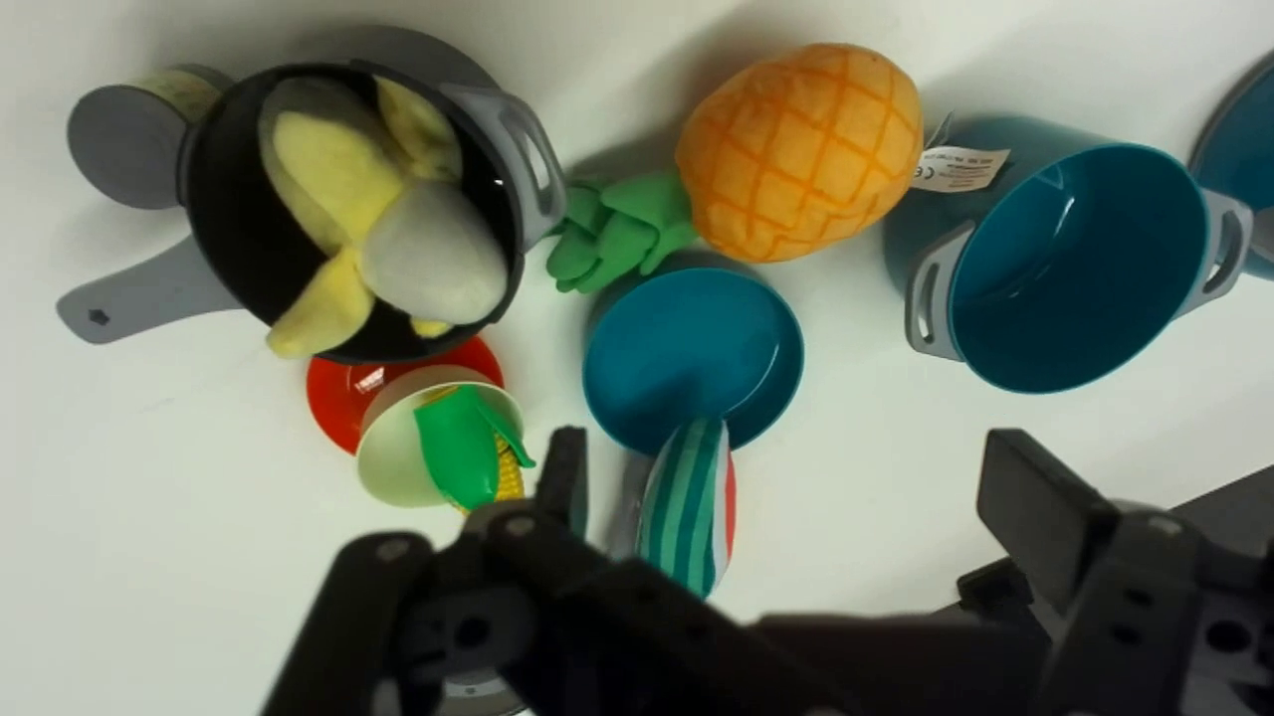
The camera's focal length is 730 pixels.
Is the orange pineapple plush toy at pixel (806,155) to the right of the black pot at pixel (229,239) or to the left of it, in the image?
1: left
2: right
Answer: 2
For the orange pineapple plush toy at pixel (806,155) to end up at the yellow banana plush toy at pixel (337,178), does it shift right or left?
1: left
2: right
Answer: 1
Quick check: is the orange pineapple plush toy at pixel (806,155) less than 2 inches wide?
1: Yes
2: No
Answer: 2
